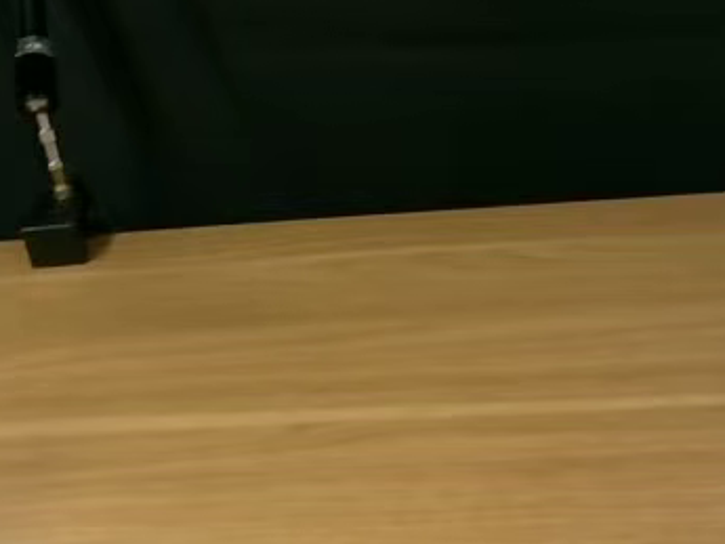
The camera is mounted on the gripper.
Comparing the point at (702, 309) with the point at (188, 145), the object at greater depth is the point at (188, 145).
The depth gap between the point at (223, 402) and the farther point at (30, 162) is 10.7 inches.
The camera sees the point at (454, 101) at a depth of 28.5 inches.
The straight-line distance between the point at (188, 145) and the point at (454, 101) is 9.3 inches.
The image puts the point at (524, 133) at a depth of 29.0 inches.
